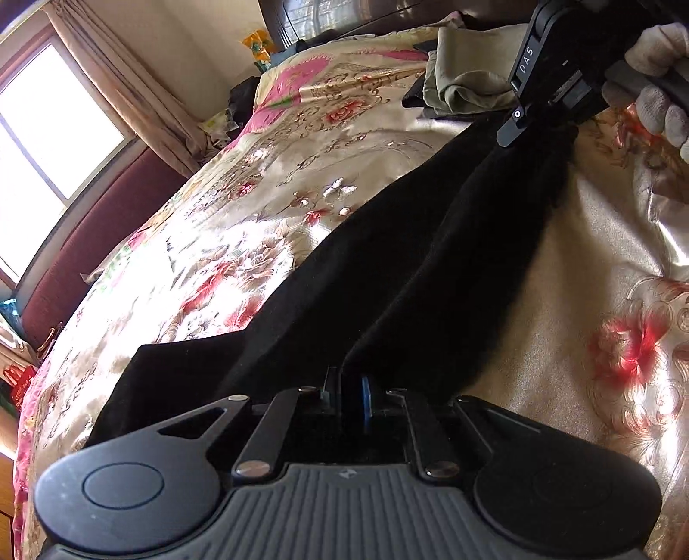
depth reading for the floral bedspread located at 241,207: 518 mm
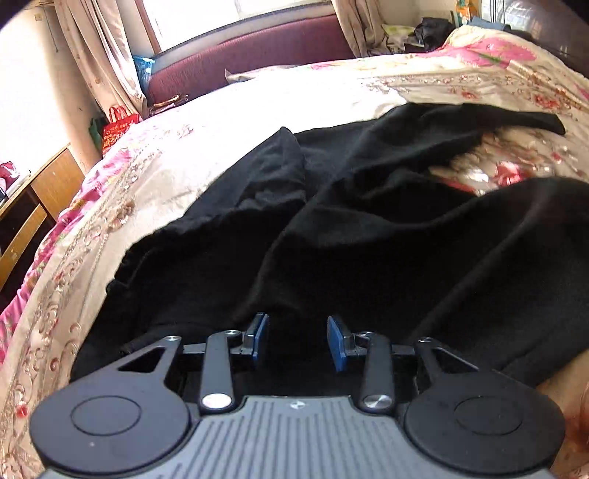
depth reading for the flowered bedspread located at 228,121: 544 mm
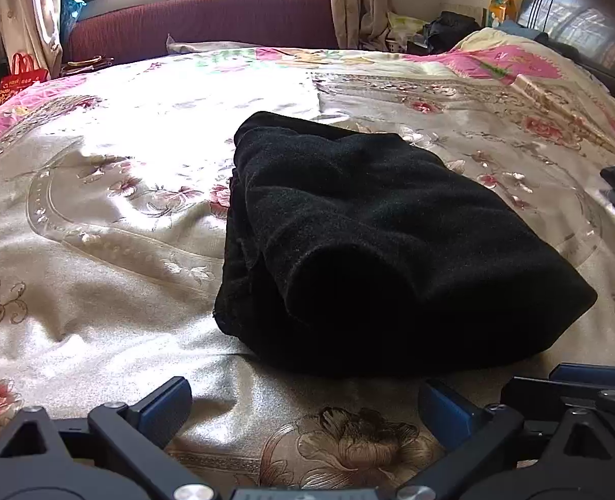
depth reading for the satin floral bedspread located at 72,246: 274 mm
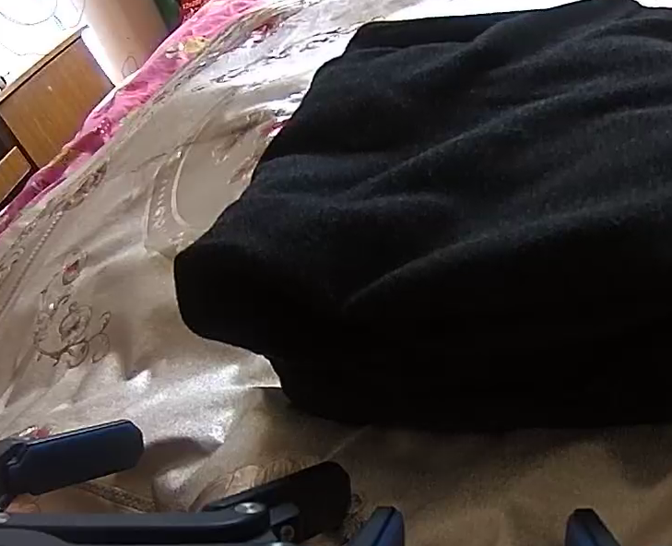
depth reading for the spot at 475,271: 176 mm
